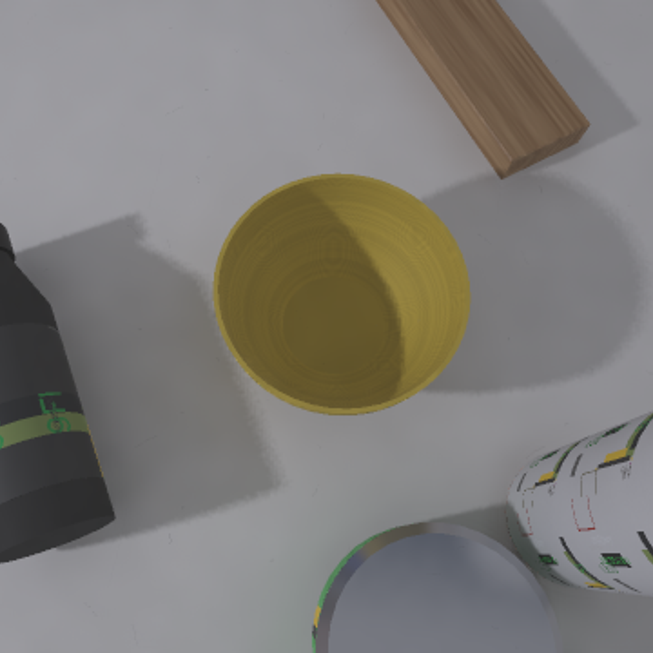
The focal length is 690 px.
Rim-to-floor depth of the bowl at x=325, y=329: 44 mm
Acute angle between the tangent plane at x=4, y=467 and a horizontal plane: 7 degrees
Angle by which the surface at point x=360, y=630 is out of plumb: 90 degrees
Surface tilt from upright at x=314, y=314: 90 degrees
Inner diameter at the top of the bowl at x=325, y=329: 93 mm
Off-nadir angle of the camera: 19 degrees
